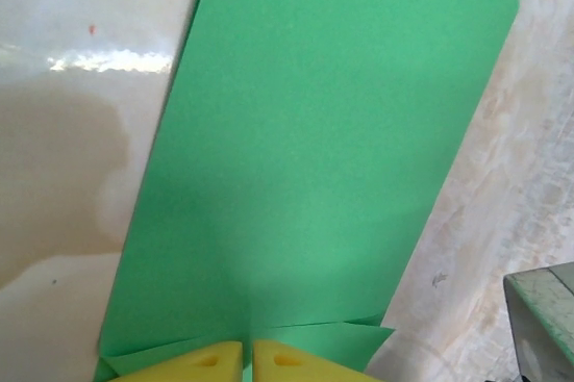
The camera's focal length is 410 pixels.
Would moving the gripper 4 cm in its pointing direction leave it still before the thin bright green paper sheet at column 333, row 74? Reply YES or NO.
NO

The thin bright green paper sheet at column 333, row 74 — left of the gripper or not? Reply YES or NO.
NO

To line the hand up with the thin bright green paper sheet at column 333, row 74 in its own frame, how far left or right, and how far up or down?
right by 1.7 cm; up by 6.0 cm

